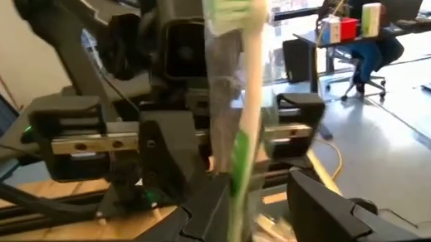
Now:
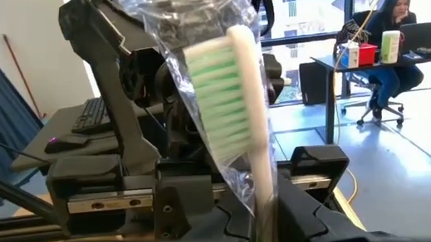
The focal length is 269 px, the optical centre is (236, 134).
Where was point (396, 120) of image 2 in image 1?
[379, 94]
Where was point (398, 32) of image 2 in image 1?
[378, 5]
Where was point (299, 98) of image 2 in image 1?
[284, 76]
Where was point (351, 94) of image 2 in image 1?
[335, 71]
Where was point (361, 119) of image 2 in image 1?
[345, 95]
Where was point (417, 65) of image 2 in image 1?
[397, 38]
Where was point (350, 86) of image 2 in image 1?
[333, 63]
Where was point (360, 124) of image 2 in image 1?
[344, 100]
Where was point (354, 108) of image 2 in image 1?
[338, 84]
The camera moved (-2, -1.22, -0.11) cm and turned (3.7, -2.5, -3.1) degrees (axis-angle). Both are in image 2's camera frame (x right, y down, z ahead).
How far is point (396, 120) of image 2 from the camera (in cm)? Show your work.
In image 1: (379, 94)
Lens distortion: small
Without the rotation = (379, 94) rotated by (-3.7, 2.5, 3.1) degrees = (395, 119)
Shift in x = 395 − 396 = -1 px, too small to triangulate
Depth ≈ 287.1 cm
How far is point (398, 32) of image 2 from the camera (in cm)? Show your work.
In image 1: (378, 5)
Lens distortion: small
Without the rotation = (378, 5) rotated by (-3.7, 2.5, 3.1) degrees = (396, 31)
Shift in x = 396 − 398 = -2 px, too small to triangulate
Depth ≈ 183.4 cm
